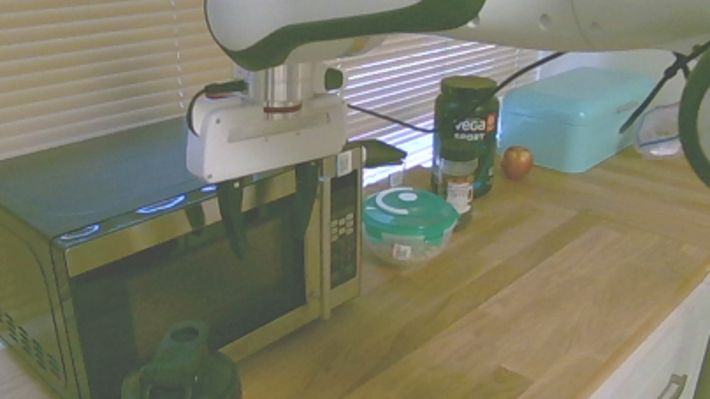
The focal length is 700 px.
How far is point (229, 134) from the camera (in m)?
0.703
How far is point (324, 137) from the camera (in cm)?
79.2
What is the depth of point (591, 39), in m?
0.458
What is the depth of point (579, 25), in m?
0.450
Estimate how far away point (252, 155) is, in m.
0.729
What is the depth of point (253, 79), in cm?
69.8
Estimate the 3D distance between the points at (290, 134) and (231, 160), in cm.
8.0
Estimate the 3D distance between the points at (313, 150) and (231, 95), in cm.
12.5
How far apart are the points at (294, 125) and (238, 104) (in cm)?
8.2
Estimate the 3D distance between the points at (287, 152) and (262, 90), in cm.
8.5
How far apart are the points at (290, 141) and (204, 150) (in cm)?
11.0
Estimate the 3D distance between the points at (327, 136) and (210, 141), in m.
0.160
